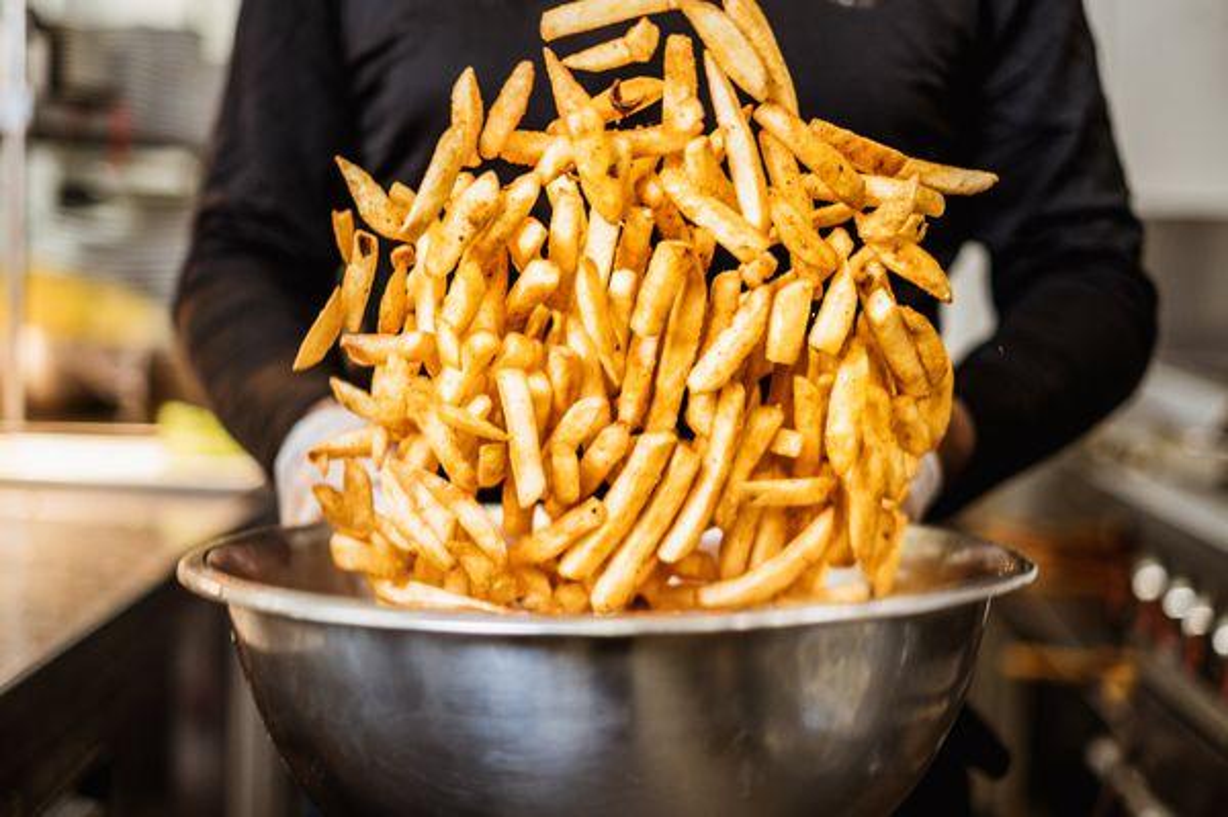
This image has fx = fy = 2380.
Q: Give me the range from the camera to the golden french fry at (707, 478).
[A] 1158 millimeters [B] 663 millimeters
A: [A] 1158 millimeters
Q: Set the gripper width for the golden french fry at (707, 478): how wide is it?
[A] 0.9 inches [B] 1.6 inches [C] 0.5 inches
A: [C] 0.5 inches
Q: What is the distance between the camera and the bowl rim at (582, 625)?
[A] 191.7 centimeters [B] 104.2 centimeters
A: [B] 104.2 centimeters
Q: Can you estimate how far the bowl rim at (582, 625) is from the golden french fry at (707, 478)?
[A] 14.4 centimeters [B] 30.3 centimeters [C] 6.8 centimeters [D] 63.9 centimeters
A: [A] 14.4 centimeters
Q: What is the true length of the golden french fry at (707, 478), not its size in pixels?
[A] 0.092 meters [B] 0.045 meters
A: [A] 0.092 meters
